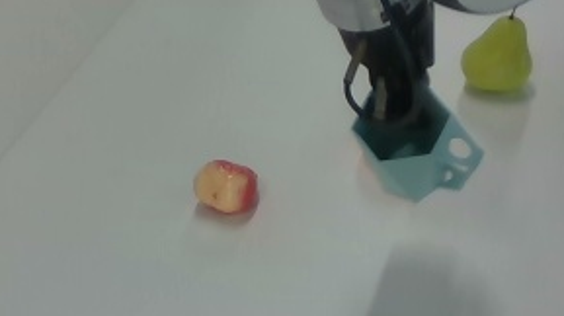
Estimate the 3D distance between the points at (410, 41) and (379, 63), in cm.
3.1
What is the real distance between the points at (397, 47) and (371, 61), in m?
0.03
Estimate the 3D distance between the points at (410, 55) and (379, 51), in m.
0.03
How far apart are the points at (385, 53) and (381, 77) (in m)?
0.03
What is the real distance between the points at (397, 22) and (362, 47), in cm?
3.7
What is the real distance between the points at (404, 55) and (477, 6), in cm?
17.3
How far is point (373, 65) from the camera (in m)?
0.97
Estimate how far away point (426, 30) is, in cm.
95.3
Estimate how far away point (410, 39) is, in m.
0.94
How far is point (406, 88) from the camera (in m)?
1.01
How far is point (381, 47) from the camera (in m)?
0.94
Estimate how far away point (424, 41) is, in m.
0.96
